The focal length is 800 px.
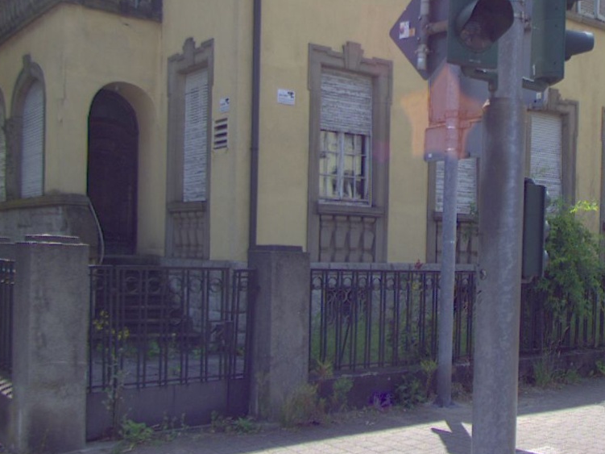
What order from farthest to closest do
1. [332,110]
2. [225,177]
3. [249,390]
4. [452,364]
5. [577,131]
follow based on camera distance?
[577,131] → [332,110] → [225,177] → [452,364] → [249,390]

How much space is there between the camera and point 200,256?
12202 millimetres

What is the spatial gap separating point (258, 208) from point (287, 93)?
1.67 m

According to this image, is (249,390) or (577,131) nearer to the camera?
(249,390)

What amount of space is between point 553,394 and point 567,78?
505 centimetres

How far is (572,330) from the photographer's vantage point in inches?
378

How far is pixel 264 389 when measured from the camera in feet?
22.5

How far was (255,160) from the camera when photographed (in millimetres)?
11280

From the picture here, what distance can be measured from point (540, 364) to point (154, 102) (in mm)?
7782

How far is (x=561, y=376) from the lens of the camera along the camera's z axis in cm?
901

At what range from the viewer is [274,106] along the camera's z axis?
11.6 meters

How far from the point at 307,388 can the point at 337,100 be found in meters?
6.46

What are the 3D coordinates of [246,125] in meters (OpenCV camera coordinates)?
(-0.75, -1.36, 11.35)

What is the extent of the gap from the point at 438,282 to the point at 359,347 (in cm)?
396

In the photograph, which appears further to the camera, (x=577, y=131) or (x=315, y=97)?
(x=577, y=131)

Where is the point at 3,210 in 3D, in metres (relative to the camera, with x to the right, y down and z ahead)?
(-5.40, -0.28, 15.22)

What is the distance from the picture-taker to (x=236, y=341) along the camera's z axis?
6.85 m

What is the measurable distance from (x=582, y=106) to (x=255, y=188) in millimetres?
7651

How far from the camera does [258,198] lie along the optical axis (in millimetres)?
11498

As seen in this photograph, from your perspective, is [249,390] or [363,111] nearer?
[249,390]

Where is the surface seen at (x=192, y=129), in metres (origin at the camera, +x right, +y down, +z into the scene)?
(-1.69, -1.47, 12.86)

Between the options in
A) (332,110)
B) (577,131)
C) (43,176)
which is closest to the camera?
(332,110)

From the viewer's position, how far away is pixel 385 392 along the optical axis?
7.48 meters
